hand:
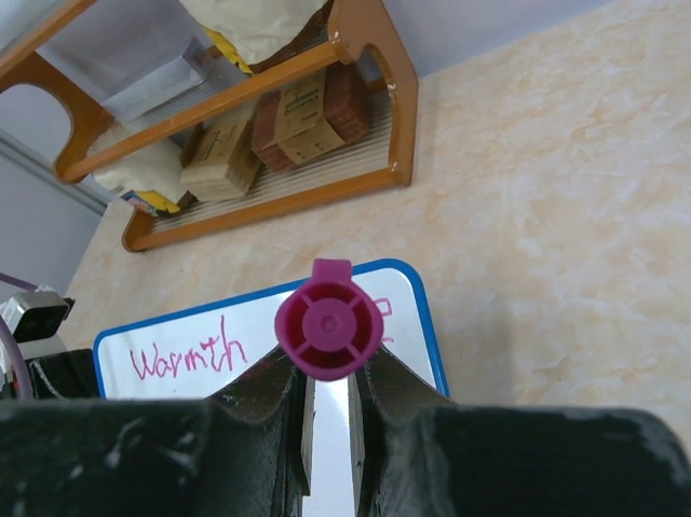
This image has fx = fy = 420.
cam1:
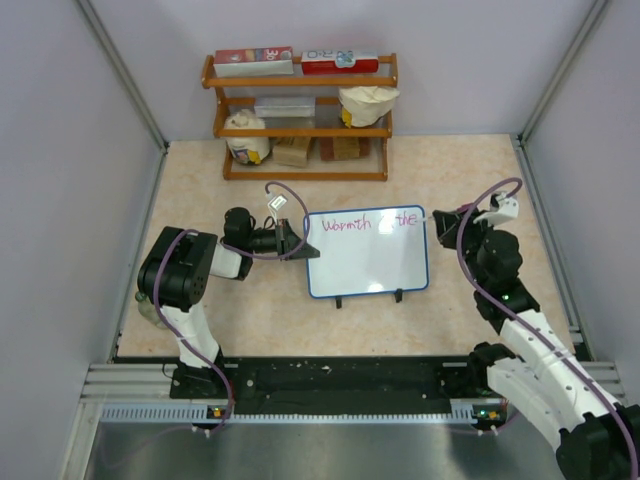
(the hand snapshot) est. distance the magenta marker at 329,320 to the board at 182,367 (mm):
288
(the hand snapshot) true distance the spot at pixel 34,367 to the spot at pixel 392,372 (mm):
387
